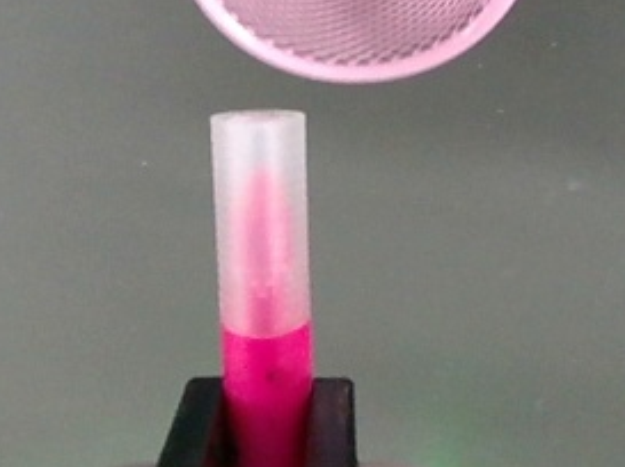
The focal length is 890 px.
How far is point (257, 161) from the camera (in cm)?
14.2
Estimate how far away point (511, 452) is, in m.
0.580
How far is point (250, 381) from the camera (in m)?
0.144
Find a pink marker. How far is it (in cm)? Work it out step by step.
Location: (257, 145)
Opposite edges: (226, 394), (310, 390)
Apparent size = sqrt((310 - 226)^2 + (394 - 390)^2) = 84 px
Actual size: about 1.4 cm
Depth = focal length * actual size / apparent size = 890 * 1.4 / 84 = 14.8 cm
